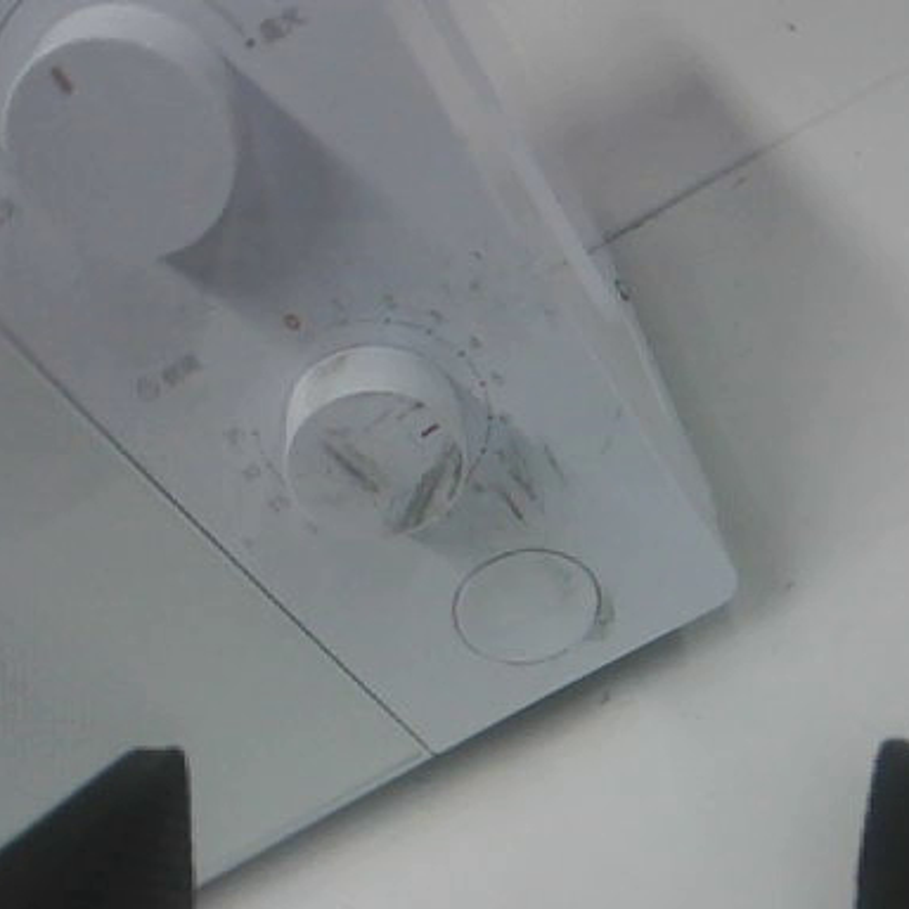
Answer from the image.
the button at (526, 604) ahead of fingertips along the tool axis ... 15.4 cm
